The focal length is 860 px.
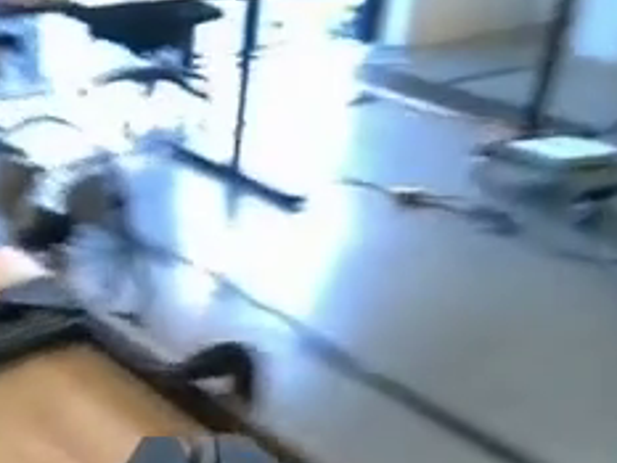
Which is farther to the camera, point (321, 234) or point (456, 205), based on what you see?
point (456, 205)

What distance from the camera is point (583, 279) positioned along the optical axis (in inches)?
119.84

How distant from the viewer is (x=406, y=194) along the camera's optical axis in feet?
11.55

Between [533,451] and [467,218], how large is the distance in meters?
1.42

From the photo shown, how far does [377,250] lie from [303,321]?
0.60 m

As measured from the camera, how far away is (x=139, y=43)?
3650mm

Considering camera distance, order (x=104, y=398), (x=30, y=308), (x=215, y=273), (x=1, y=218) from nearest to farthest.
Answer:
1. (x=104, y=398)
2. (x=30, y=308)
3. (x=1, y=218)
4. (x=215, y=273)

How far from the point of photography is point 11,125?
2625 mm

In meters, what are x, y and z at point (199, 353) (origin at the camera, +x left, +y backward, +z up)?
(0.078, -0.608, -0.087)

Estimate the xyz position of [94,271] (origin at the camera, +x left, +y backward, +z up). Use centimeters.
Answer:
(60.6, -237.7, -10.9)

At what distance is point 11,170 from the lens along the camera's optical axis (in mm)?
2027

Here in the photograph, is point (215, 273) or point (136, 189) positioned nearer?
point (215, 273)

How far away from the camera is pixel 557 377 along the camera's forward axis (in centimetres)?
242.9

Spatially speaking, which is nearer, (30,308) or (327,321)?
(30,308)

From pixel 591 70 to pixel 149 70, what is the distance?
2.36 meters

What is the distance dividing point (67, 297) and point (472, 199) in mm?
2968

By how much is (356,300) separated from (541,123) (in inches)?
66.34

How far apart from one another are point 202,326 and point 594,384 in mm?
1042

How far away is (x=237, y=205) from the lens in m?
3.26

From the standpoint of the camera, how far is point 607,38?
15.727 feet

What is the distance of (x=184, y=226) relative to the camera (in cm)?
302.1

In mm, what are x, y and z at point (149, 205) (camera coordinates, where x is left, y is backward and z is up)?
(590, -3158, 99)

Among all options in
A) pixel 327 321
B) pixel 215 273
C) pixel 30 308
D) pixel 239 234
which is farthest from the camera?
pixel 239 234
